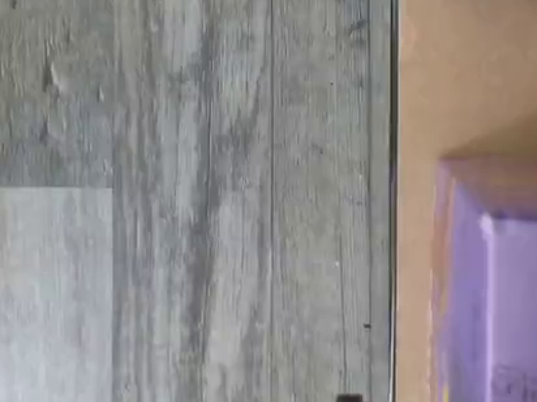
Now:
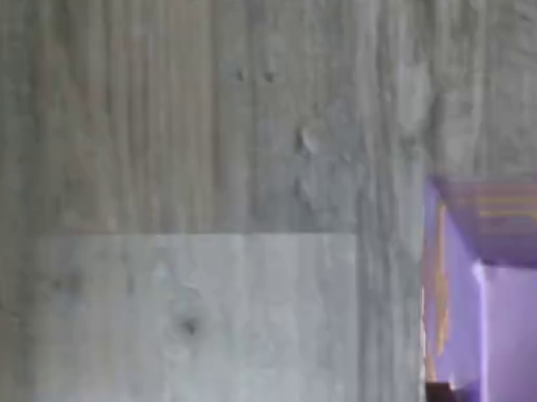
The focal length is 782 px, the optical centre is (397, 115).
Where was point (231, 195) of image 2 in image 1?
out of view
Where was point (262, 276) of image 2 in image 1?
[2, 236]
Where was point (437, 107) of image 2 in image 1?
[211, 38]
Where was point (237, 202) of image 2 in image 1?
out of view
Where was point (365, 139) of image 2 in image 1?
[126, 76]
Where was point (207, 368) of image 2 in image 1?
out of view
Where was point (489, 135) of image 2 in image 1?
[272, 73]
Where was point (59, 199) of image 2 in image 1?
out of view
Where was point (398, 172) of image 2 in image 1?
[164, 114]
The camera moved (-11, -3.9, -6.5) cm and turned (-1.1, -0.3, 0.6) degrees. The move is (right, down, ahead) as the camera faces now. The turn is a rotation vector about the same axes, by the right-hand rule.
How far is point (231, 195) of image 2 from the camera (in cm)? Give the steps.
Same point in image 1: out of view, so can't triangulate
Estimated depth ≈ 44.5 cm
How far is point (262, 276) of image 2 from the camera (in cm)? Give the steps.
Same point in image 1: (2, 236)
Lens distortion: small
With the camera's turn undone = (2, 236) rotated by (1.1, 0.3, -0.6) degrees = (9, 224)
Parallax in x = 9 − 262 = -253 px
Pixels from centre = 9 − 397 = -388 px
Depth = (focal length × move right − pixels from centre × move ahead) / parallax = (782 × (-11) − (-388) × (-6.5)) / (-253) = (-8602 − 2522) / (-253) = -11124 / (-253) = 44.0 cm
